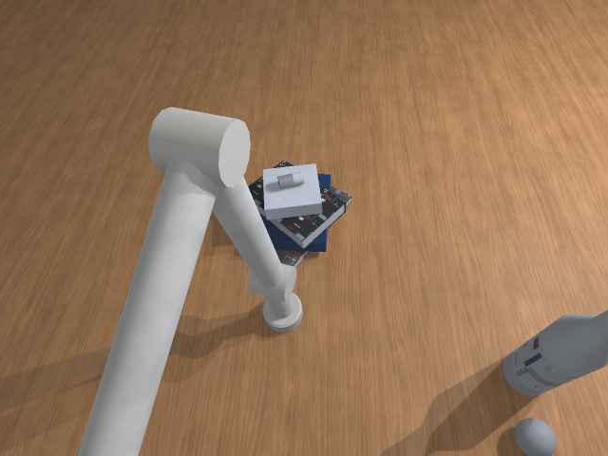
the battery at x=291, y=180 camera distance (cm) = 74.7
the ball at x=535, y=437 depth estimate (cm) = 54.2
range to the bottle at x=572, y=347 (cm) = 46.9
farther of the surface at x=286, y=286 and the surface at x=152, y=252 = surface at x=286, y=286
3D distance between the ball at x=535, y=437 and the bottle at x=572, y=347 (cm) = 17.5
